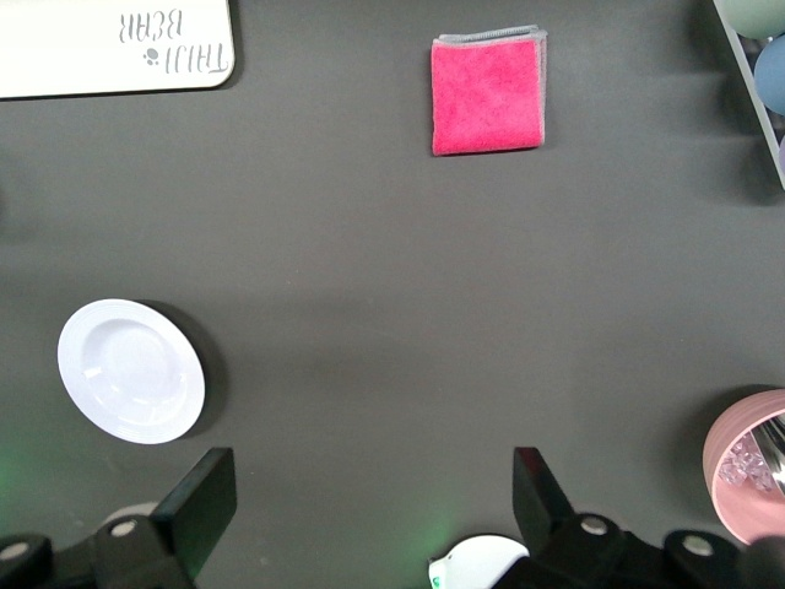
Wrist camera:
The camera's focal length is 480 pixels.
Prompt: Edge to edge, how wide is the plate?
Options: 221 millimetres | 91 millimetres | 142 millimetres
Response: 221 millimetres

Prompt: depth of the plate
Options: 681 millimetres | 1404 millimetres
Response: 681 millimetres

